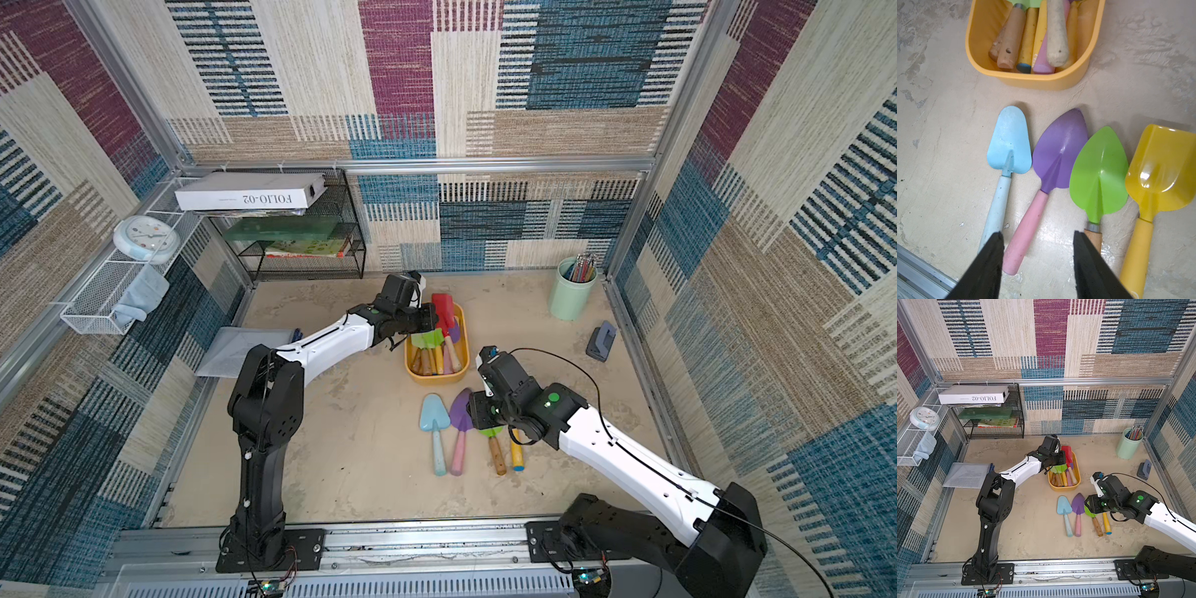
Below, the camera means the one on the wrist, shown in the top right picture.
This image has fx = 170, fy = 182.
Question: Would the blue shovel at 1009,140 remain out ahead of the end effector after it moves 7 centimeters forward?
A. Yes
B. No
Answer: A

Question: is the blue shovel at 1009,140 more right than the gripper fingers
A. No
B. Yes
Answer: A

